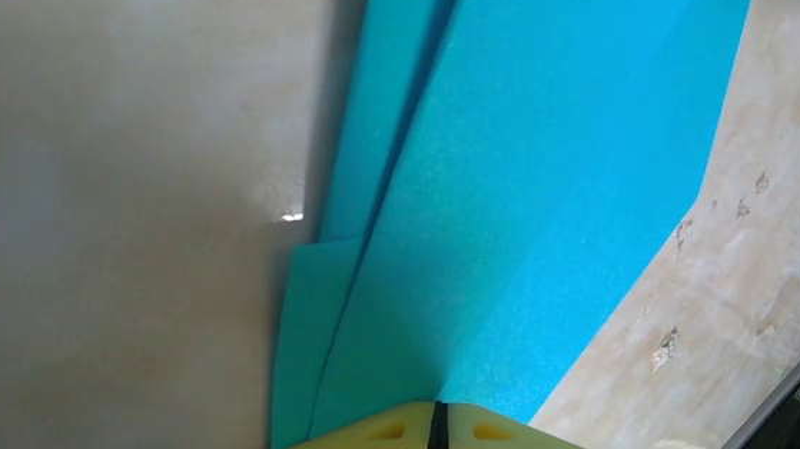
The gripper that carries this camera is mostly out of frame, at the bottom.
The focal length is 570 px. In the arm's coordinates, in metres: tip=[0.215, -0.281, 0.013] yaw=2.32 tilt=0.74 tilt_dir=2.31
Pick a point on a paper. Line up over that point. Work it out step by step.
Paper: at (557, 135)
Where the gripper would land: (429, 423)
Gap right in the picture ≈ 0.025 m
Gap up in the picture ≈ 0.045 m
Picture right, in the arm's axes = (cos(yaw), sin(yaw)) = (cos(2.32), sin(2.32)) = (-0.681, 0.732)
Picture up, in the arm's axes = (-sin(yaw), cos(yaw)) = (-0.732, -0.681)
Move = gap right * picture right + gap up * picture up = 0.025 * (-0.681, 0.732) + 0.045 * (-0.732, -0.681) = (-0.050, -0.012) m
New position = tip + move = (0.215, -0.281) + (-0.050, -0.012) = (0.165, -0.293) m
Distance to move = sqrt((-0.050)^2 + (-0.012)^2) = 0.051 m
Already lined up (within 0.02 m)? 0.051 >= 0.02, so no
